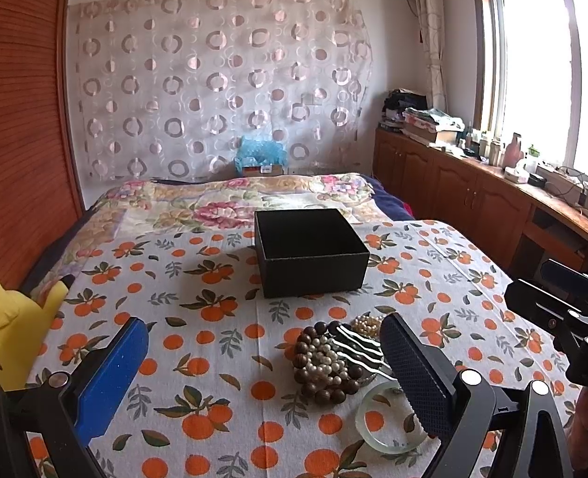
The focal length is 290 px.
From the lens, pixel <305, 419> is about 210 mm away.
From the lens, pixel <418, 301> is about 350 mm away.
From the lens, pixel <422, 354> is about 83 mm away.
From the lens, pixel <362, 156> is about 2327 mm away.
